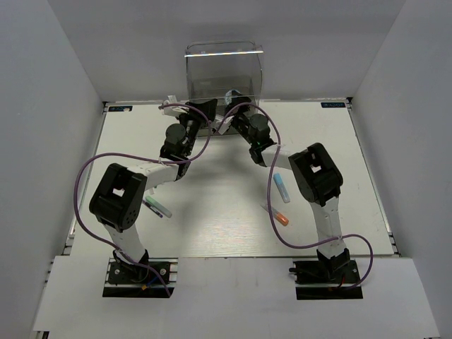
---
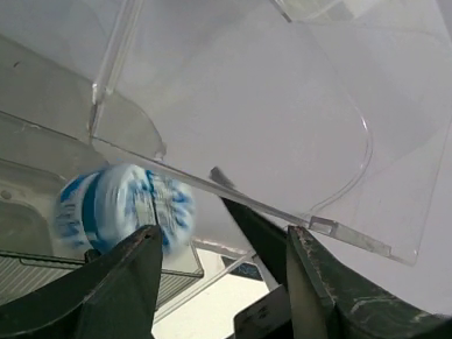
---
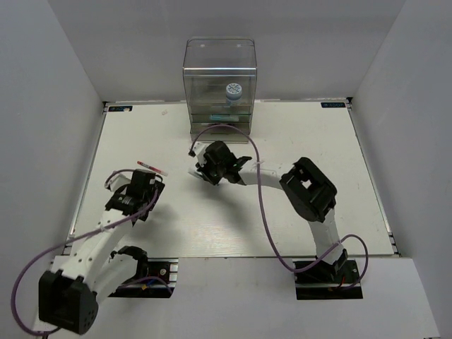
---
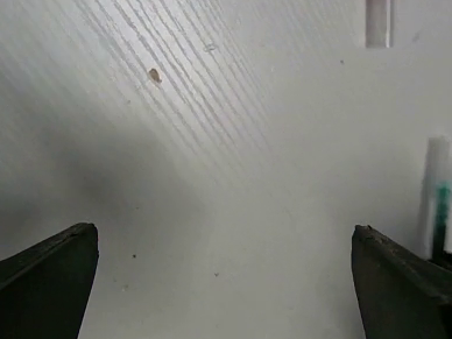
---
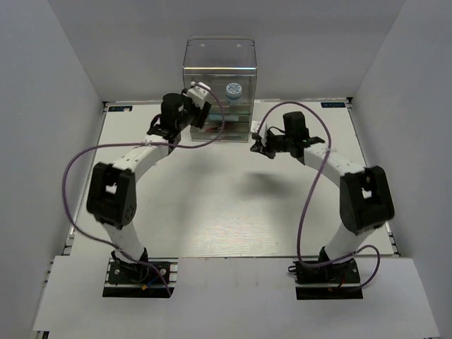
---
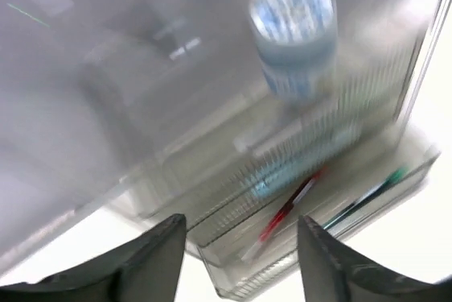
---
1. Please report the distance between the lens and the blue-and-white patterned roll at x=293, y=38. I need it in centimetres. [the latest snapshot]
~23.0 cm
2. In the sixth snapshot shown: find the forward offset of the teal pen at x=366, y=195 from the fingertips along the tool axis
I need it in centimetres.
~13.6 cm
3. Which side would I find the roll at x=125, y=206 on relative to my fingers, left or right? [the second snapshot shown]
left
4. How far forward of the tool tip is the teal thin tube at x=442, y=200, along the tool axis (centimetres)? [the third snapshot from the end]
~10.5 cm
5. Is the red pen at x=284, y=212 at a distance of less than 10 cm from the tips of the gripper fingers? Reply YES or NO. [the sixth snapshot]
NO
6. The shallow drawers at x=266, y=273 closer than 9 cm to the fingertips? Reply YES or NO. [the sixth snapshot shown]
NO
